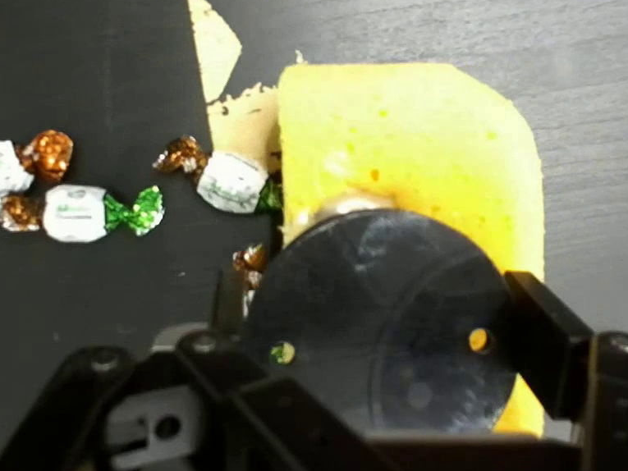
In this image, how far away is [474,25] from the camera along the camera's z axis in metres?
0.224

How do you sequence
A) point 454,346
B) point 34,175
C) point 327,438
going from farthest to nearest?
point 34,175
point 454,346
point 327,438

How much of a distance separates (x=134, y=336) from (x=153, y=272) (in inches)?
1.01

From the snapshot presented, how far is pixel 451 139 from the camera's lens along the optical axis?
185 millimetres

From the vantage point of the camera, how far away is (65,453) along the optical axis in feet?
0.283

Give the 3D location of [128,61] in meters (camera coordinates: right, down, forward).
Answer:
(-0.070, -0.065, 0.221)

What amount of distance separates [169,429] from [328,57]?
0.153 metres

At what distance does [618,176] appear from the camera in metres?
0.229

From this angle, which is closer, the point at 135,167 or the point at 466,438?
the point at 466,438

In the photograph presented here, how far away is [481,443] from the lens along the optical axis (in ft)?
0.324

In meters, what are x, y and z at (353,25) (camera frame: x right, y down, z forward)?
(0.014, -0.077, 0.223)

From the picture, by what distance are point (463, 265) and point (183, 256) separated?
0.368 ft

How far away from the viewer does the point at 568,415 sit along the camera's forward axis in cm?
13.7

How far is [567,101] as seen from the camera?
0.227m

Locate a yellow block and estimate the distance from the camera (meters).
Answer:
[403, 125], 0.184 meters

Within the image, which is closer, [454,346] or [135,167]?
[454,346]

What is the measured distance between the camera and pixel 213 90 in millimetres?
223
